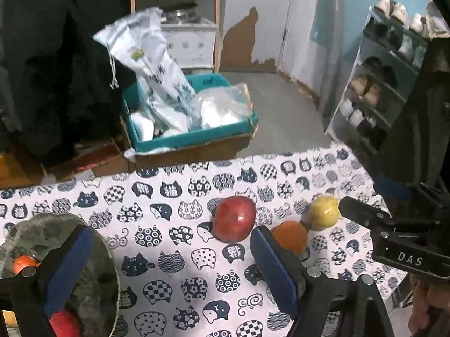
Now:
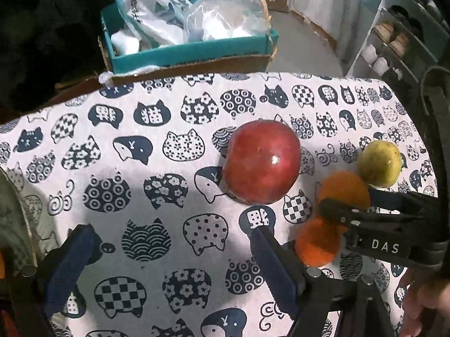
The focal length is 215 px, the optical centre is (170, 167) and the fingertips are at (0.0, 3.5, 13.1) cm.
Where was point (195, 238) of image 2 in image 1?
[198, 261]
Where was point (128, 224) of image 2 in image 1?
[160, 253]
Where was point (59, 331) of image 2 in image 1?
[115, 318]
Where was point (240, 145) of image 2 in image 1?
[222, 210]
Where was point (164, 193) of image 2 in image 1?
[180, 237]
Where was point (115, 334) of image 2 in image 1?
[155, 313]
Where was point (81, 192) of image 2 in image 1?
[133, 235]
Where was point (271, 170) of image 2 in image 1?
[238, 224]
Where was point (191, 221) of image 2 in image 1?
[195, 252]
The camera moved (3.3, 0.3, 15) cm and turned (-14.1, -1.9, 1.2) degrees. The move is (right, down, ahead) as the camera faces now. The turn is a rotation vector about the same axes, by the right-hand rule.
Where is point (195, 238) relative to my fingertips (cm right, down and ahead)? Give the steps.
Same point in image 1: (198, 261)
Lens distortion: too large to triangulate
Depth ≈ 17.1 cm
Right of the camera ≈ 2.1 cm
Down from the camera ≈ 5.9 cm
From the fingertips = (right, down, depth) - fingertips = (2.1, 5.9, 17.1) - (0.0, 3.5, 13.1) = (2.1, 2.4, 4.0) cm
Would the fingertips close on that exact spot? no
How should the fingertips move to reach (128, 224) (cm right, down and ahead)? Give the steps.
Same point in image 1: (160, 253)
Lens distortion: small
Without the rotation = (160, 253) rotated by (14.1, 1.9, -1.2) degrees = (169, 196)
Parallax in x = 169 - 128 = 41 px
Pixels from centre = 169 - 170 = -1 px
Depth = (focal length * move right - pixels from centre * move ahead) / parallax = (215 * 3.3 - (-1) * 15) / 41 = (709.5 - (-15)) / 41 = 724.5 / 41 = 17.7 cm
Right of the camera ≈ -3.6 cm
Down from the camera ≈ 4.9 cm
From the fingertips = (right, down, depth) - fingertips = (-3.6, 4.9, 17.7) - (0.0, 3.5, 13.1) = (-3.6, 1.4, 4.6) cm
Would the fingertips close on that exact spot? no
